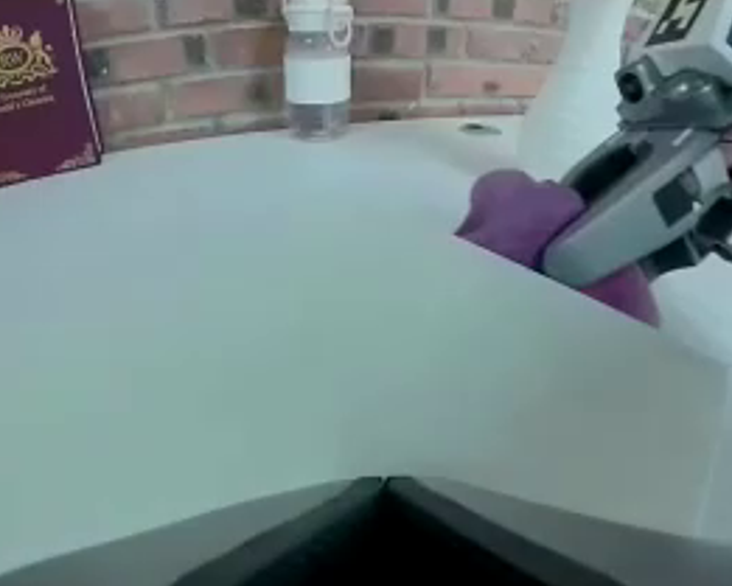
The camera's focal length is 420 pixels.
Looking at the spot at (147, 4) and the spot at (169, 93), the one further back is the spot at (169, 93).
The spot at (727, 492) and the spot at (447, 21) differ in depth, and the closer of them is the spot at (727, 492).
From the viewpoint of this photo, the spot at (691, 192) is 16.1 cm away.
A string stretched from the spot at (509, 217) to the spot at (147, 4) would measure 48.7 cm.
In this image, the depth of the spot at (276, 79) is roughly 51.5 cm.
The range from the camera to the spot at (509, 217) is 20.8 cm.
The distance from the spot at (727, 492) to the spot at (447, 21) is 62.4 cm.
